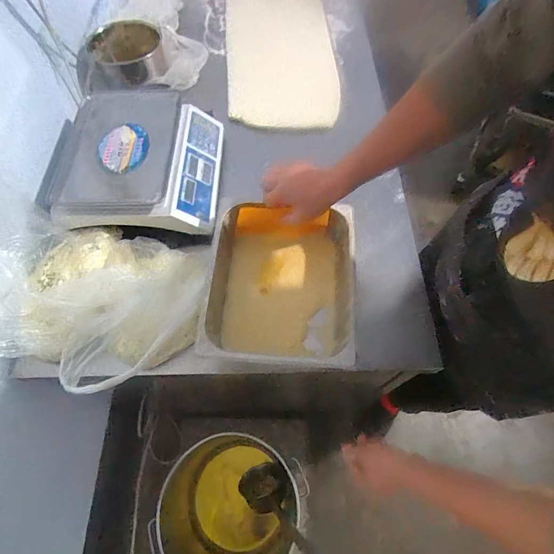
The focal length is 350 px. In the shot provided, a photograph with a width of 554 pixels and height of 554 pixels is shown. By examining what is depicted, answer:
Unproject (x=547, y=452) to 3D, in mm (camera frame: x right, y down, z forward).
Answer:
(968, 627, 1266)

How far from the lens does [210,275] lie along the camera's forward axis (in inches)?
25.34

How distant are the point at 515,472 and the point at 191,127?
157.2cm

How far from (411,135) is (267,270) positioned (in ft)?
1.17

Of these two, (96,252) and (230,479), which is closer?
(96,252)

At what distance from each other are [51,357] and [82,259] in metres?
0.20

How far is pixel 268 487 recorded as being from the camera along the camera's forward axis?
1166 mm

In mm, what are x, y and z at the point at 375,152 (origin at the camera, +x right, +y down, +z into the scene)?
(155, -196, 558)

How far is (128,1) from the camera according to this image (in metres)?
1.20

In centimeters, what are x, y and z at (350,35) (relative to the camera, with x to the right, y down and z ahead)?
(25.5, -83.4, 122.4)

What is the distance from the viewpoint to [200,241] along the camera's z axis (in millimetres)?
785

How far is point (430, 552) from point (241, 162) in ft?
5.14

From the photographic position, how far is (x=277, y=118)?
1.49 metres

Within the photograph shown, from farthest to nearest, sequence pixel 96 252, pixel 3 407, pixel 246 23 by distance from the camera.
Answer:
1. pixel 246 23
2. pixel 3 407
3. pixel 96 252

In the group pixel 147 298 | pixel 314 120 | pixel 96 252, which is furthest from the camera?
pixel 314 120

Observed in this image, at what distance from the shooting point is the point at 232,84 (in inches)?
47.77

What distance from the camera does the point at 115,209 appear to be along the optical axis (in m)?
0.72

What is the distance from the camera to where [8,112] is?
0.88m

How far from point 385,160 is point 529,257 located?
272 millimetres

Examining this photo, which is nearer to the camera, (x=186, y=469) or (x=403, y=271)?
(x=403, y=271)

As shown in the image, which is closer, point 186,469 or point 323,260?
point 323,260

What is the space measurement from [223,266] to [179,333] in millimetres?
153

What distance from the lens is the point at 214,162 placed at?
845 mm
